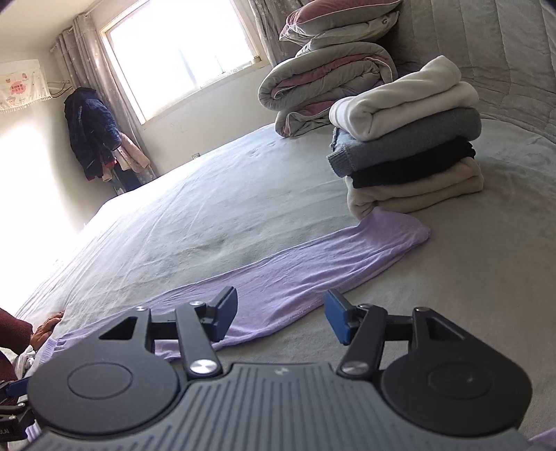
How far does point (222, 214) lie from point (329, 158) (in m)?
0.318

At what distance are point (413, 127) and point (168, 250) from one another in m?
0.494

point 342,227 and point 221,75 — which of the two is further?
point 221,75

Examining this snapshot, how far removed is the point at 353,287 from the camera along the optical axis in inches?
9.87

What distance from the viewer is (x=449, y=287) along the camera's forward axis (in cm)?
19.5

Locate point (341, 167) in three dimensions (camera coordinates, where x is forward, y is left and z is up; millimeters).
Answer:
(289, -72, 74)

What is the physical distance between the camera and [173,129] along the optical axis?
231.7cm

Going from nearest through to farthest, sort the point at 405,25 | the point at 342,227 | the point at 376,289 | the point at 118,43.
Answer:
the point at 376,289 → the point at 342,227 → the point at 405,25 → the point at 118,43

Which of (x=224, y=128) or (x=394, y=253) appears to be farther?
(x=224, y=128)

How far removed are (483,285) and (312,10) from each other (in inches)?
35.82

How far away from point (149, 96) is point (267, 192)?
2529 millimetres

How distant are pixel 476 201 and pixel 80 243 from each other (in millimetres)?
1596

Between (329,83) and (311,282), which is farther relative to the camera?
(329,83)

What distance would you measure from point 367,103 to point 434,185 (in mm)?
130

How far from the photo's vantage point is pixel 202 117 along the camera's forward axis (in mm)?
2281

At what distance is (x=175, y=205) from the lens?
78.3 centimetres

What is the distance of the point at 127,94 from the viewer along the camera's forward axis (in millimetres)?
2079

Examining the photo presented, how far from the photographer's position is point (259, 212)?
0.480 m

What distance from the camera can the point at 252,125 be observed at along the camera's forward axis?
232.7 centimetres

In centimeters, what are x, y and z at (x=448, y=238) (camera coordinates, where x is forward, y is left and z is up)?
(24.0, -18.5, -0.8)

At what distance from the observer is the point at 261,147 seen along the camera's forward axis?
3.088ft

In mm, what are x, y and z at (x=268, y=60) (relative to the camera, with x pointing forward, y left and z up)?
(2000, 102, 1561)

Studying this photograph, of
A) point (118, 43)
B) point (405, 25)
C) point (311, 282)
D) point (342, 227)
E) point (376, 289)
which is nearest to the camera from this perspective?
point (376, 289)
